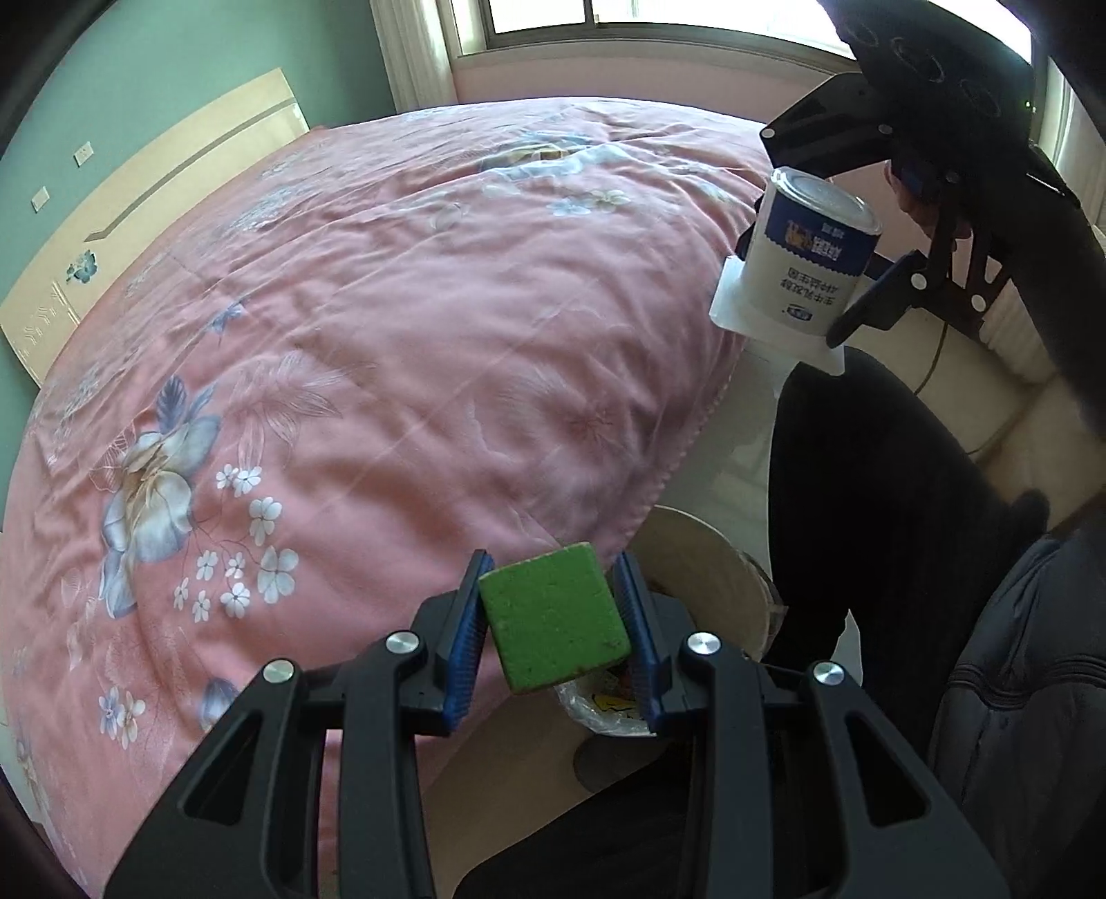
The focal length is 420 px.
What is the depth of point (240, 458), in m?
0.23
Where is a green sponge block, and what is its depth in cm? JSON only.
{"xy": [551, 610], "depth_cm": 9.0}
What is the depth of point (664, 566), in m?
0.56
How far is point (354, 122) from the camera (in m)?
1.53
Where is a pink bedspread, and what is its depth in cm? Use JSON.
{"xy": [435, 335], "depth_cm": 26.2}
